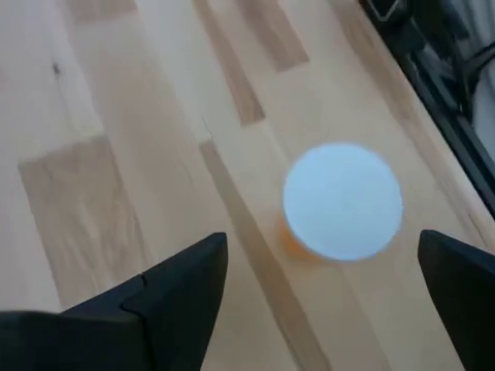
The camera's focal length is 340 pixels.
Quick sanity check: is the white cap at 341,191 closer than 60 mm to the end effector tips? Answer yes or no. Yes
